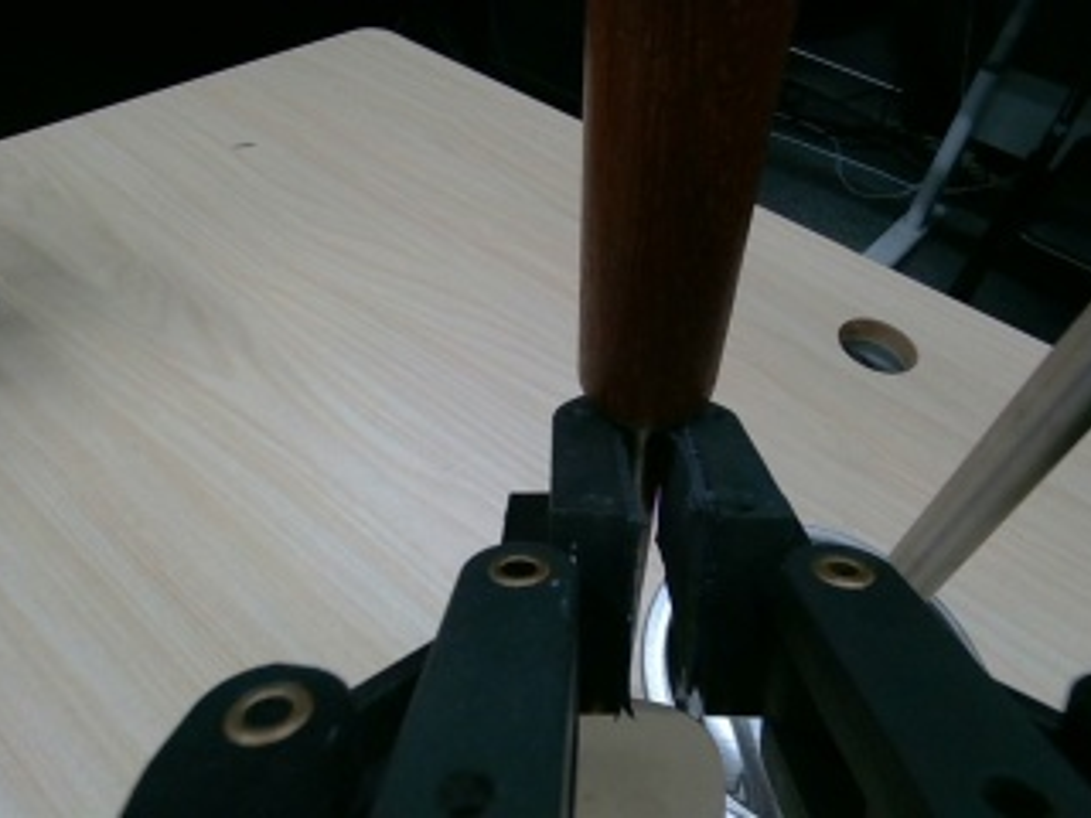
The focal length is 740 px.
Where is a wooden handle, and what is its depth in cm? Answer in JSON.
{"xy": [683, 59], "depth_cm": 6.6}
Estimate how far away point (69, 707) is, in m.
0.271
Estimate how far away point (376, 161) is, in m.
0.539
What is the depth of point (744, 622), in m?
0.079
